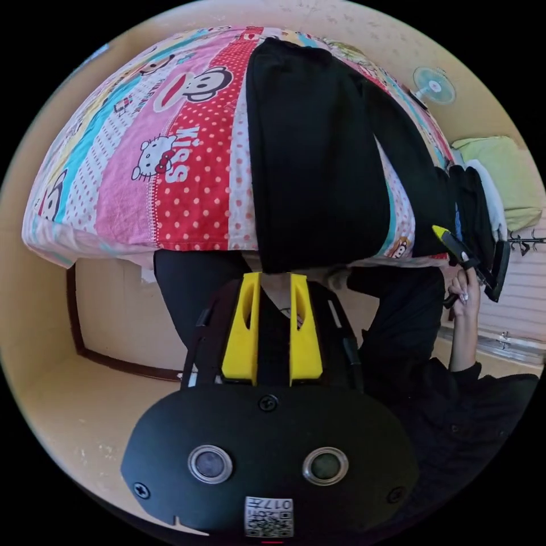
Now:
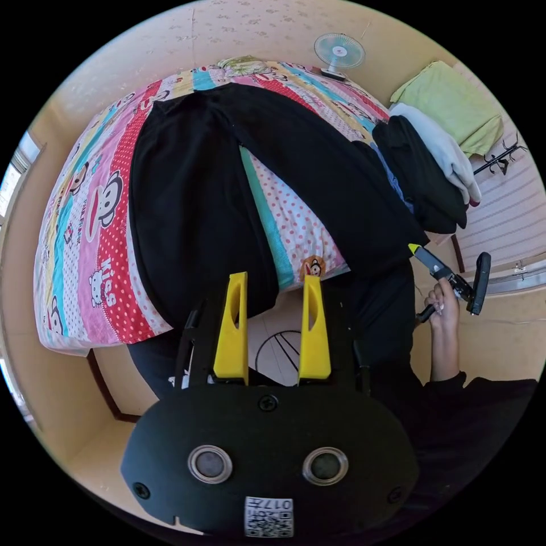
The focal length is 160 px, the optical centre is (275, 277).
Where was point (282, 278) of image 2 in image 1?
[385, 243]
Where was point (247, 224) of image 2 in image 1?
[377, 181]
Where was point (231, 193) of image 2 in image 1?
[366, 148]
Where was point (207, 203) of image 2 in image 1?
[347, 142]
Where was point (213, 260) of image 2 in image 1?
[348, 192]
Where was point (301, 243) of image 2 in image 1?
[404, 222]
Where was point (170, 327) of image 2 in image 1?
[255, 247]
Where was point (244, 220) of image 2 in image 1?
[376, 176]
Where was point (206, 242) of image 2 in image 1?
[345, 173]
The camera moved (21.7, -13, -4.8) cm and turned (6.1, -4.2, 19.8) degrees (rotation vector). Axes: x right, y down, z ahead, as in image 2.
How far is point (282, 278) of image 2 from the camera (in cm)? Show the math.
Same point in image 1: (385, 243)
Lens distortion: too large to triangulate
Depth by eye ≈ 34.5 cm
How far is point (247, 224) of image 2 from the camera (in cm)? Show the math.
Same point in image 1: (377, 181)
Lens distortion: too large to triangulate
Depth by eye ≈ 31.8 cm
